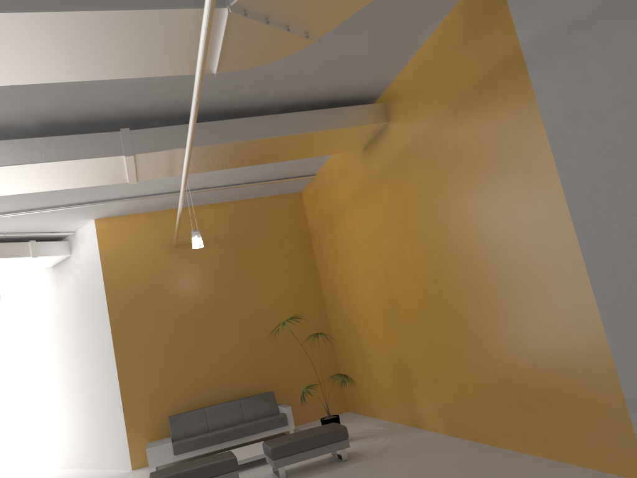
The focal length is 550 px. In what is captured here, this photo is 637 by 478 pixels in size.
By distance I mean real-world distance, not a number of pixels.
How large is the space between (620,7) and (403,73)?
2815mm

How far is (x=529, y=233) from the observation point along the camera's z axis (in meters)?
5.03

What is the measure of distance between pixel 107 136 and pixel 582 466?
229 inches

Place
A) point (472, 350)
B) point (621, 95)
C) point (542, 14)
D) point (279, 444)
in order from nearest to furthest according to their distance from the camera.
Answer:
1. point (621, 95)
2. point (542, 14)
3. point (472, 350)
4. point (279, 444)

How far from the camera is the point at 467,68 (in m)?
5.52

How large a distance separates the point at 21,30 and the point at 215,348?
7.32 meters

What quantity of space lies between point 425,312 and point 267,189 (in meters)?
4.72

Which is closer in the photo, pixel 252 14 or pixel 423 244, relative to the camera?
pixel 252 14

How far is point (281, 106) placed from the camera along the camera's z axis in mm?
7051

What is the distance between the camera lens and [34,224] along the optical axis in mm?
9722

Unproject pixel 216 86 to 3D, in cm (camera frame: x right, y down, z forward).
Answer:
(-113, -170, 615)

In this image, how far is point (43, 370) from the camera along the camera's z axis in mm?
11955

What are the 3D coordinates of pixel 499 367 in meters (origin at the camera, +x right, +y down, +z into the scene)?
(1.90, 1.34, 5.77)

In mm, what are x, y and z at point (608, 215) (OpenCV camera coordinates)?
(2274, -183, 4322)

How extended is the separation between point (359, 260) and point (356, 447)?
2.90 meters

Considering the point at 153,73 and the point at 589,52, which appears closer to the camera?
the point at 589,52

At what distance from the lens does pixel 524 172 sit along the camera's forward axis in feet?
16.3

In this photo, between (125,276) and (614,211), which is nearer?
(614,211)

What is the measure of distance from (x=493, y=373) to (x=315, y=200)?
5.58 metres

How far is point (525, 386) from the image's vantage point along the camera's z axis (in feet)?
17.8

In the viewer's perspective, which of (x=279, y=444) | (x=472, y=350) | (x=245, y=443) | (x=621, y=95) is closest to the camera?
(x=621, y=95)

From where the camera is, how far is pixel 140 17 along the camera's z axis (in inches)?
158

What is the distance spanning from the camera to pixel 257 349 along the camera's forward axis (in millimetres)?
10501
